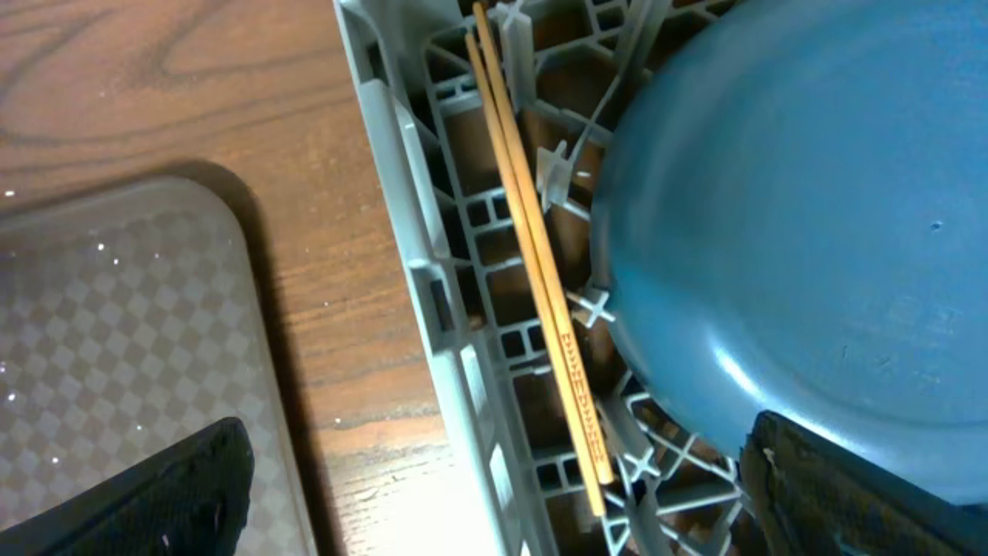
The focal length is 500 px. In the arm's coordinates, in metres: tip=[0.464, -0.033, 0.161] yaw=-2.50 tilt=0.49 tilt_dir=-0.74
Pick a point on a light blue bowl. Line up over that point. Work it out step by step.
Light blue bowl: at (791, 201)
Going straight down, the gripper lands at: (521, 364)
Offset right in the picture: about 0.087 m
Offset up in the picture: about 0.062 m
Picture right, in the arm's axes = (cos(yaw), sin(yaw)) = (cos(-2.50), sin(-2.50)) = (-0.801, -0.598)
Picture up, in the arm's axes = (-sin(yaw), cos(yaw)) = (0.598, -0.801)
Move = offset right * picture right + offset up * picture up = 0.087 * (-0.801, -0.598) + 0.062 * (0.598, -0.801) = (-0.033, -0.102) m
Target = tip + move = (0.464, -0.033) + (-0.033, -0.102) = (0.431, -0.135) m
Distance to move = sqrt((-0.033)^2 + (-0.102)^2) = 0.107 m
Already lined up (within 0.02 m)? 0.107 >= 0.02, so no
